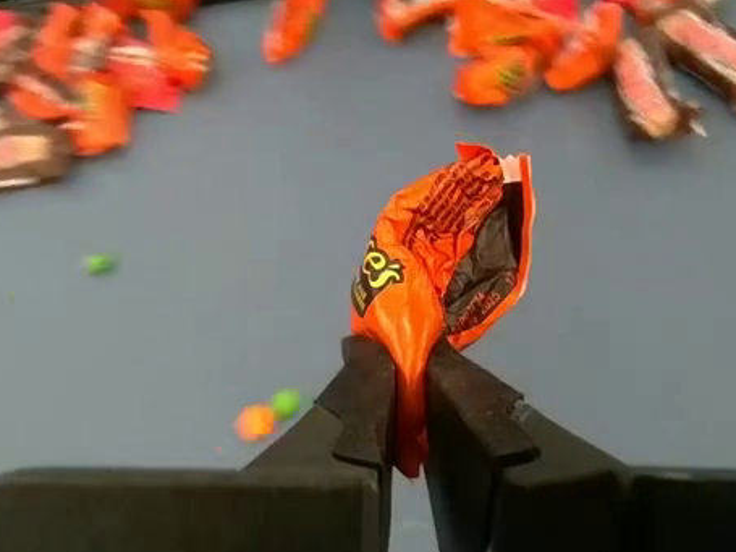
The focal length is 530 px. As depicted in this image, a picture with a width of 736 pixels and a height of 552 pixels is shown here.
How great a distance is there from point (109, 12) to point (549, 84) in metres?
0.347

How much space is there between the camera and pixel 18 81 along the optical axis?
394 mm

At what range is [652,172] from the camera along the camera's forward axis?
0.981ft

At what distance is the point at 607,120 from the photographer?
323mm

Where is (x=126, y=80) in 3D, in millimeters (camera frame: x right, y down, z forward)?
(-183, -149, 391)

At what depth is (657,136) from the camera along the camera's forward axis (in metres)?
0.294

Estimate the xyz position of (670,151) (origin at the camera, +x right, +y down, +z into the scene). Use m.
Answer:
(0.175, -0.072, 0.305)

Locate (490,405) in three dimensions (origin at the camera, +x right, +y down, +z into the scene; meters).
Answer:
(0.017, 0.018, 0.073)

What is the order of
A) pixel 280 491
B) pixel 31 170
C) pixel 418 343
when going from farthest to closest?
pixel 31 170
pixel 418 343
pixel 280 491

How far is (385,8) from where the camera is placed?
386 mm

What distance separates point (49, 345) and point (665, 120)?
1.215 ft

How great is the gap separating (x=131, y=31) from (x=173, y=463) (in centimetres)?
34.8

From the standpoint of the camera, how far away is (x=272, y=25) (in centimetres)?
42.1

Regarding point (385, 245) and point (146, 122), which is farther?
point (146, 122)

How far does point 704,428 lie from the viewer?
0.750 feet

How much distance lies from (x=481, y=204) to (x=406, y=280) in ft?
0.092

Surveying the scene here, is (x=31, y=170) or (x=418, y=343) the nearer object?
(x=418, y=343)

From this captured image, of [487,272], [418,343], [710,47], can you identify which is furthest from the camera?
[710,47]

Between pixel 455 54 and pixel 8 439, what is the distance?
1.197 ft

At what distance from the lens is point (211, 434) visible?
25.7cm

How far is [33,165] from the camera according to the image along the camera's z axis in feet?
1.167

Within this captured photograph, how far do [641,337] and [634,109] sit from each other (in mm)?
136
